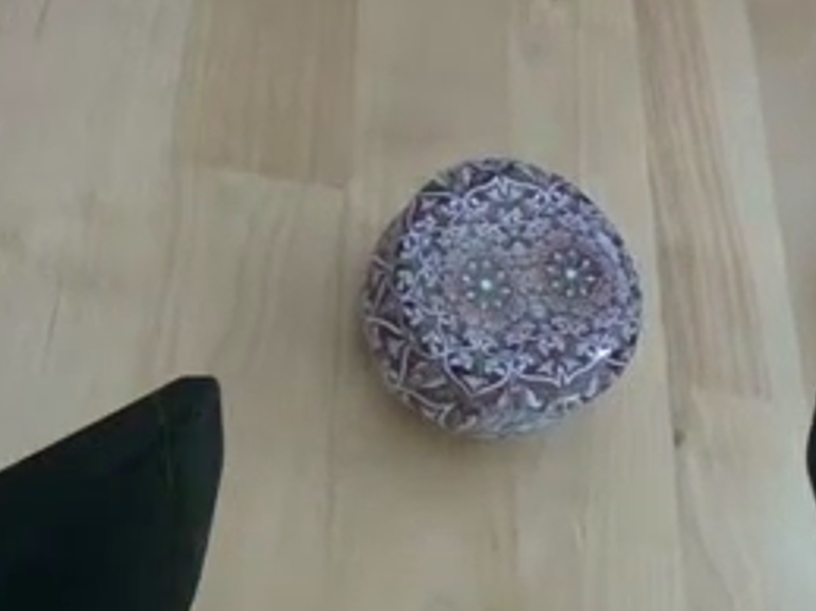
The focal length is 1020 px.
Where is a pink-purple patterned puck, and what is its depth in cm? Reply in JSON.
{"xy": [502, 294], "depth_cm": 23.1}
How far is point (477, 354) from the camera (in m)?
0.224
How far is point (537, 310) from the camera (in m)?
0.233
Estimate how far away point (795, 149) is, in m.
0.345
